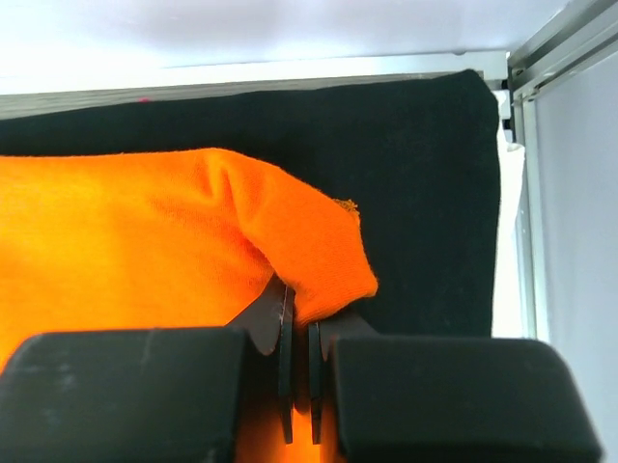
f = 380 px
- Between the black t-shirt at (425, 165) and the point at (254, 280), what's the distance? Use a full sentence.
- The distance from the black t-shirt at (425, 165) to the point at (254, 280) is 3.7 in.
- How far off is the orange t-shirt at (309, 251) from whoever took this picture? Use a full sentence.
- The depth of the orange t-shirt at (309, 251) is 4.1 in.
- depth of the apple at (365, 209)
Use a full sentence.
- This image doesn't seem to have an apple in it.
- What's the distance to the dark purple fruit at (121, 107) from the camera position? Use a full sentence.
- This photo doesn't show any dark purple fruit.
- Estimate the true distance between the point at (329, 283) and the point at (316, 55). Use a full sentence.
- The point at (316, 55) lies at a distance from the point at (329, 283) of about 8.1 in.
